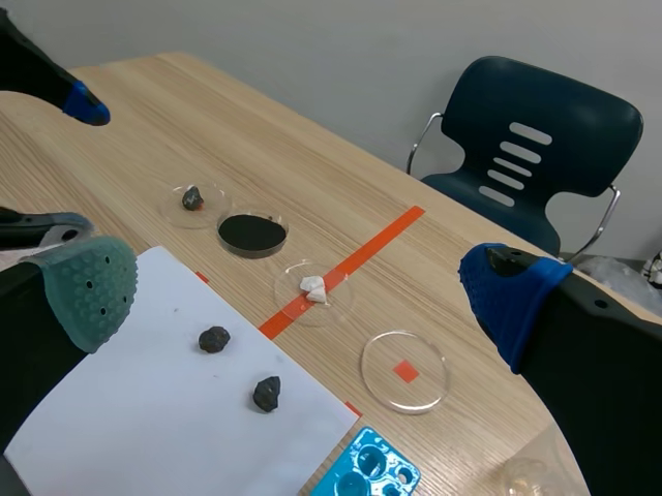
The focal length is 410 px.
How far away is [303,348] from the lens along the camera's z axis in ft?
1.352

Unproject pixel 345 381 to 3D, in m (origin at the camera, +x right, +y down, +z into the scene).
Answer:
(0.008, 0.133, 0.394)

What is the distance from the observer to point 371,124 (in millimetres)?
1245

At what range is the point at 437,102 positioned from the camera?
1.179m

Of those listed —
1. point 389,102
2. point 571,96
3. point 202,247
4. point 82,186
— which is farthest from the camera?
point 389,102

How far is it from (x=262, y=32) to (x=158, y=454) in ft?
3.412

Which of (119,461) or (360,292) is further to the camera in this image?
(360,292)

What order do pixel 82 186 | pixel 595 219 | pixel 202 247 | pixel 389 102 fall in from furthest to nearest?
pixel 595 219, pixel 389 102, pixel 82 186, pixel 202 247

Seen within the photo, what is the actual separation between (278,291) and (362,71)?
0.870m

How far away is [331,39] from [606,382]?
115.5 centimetres

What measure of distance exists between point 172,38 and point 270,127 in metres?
0.590

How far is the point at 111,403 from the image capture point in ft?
1.121

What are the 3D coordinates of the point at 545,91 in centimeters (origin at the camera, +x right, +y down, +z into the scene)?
(50.8, -37.7, 97.8)

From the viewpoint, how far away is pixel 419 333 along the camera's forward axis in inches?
17.71

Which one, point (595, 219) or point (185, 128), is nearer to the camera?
point (185, 128)

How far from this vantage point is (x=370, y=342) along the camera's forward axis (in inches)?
16.93

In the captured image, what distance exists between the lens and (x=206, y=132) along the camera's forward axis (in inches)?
26.23

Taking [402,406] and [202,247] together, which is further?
[202,247]

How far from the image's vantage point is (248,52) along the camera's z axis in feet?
3.605

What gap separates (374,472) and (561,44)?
1.167 metres

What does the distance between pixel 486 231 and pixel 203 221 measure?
403 millimetres

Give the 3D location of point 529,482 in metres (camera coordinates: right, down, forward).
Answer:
(0.168, 0.208, 0.351)

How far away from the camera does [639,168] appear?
1362 millimetres
